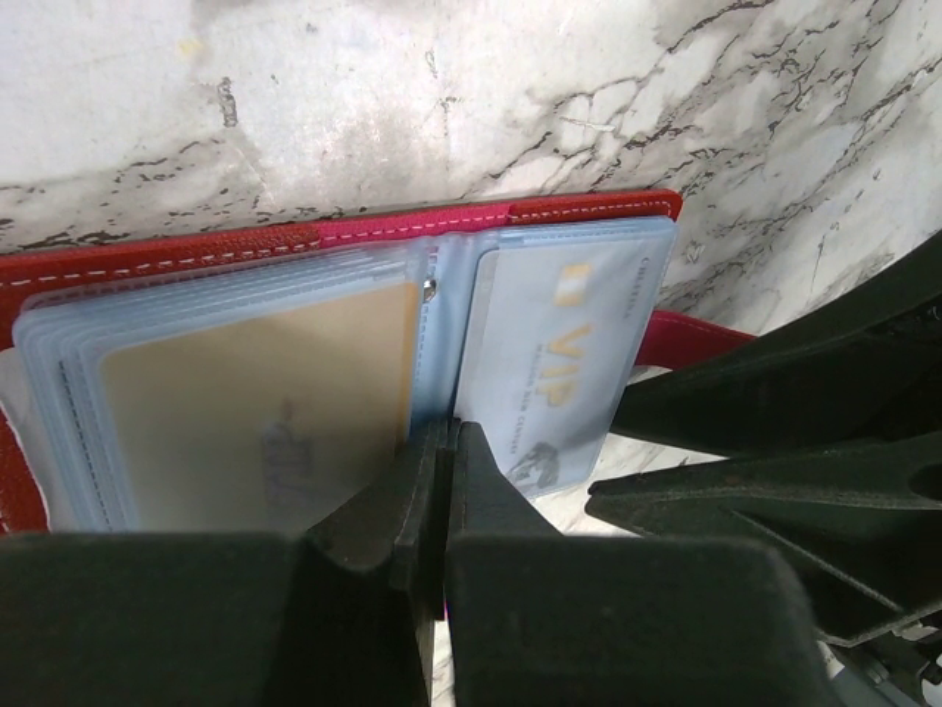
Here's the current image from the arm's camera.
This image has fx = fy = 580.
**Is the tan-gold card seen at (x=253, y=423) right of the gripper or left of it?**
left

